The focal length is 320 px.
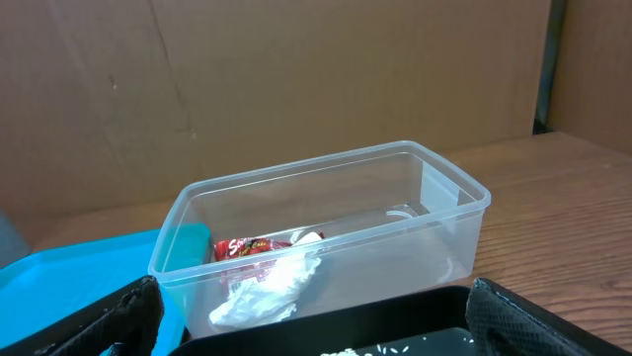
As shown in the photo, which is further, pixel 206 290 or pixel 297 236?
pixel 297 236

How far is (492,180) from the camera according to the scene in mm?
505

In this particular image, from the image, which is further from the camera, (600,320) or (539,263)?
(539,263)

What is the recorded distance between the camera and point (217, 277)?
10.67 inches

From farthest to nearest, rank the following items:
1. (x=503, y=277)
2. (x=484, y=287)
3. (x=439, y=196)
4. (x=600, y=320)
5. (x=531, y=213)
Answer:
1. (x=531, y=213)
2. (x=439, y=196)
3. (x=503, y=277)
4. (x=600, y=320)
5. (x=484, y=287)

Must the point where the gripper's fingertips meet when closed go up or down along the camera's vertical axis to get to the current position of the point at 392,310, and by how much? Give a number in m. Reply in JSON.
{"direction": "down", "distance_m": 0.079}

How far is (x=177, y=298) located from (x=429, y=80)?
529 mm

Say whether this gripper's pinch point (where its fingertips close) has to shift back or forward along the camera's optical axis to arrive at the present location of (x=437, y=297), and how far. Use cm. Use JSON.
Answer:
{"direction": "forward", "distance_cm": 17.8}

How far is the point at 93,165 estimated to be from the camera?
0.588 metres

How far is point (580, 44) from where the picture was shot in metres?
0.553

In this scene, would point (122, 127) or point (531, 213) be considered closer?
point (531, 213)

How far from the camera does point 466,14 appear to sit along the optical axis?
542 mm

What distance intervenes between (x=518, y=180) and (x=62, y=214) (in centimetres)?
82.4

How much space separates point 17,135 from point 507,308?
74.4cm

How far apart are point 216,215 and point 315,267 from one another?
20.0 cm

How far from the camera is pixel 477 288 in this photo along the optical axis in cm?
9.0

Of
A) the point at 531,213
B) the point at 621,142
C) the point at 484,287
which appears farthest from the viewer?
the point at 621,142

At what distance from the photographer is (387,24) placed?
1.760 ft

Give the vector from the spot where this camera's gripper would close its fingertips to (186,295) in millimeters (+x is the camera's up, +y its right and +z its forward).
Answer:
(-68, -111, 183)

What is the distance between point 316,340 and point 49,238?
0.540m

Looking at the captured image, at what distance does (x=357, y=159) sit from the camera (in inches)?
17.18

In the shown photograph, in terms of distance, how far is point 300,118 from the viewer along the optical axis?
1.932ft

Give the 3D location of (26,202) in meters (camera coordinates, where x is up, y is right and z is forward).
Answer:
(-0.049, -0.548, 0.605)

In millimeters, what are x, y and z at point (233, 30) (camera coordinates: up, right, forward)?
(237, -129, 517)

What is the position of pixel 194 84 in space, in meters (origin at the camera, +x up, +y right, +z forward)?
(0.157, -0.204, 0.546)

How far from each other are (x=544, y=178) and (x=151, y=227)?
0.634 metres

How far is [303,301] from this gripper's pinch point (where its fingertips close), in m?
0.227
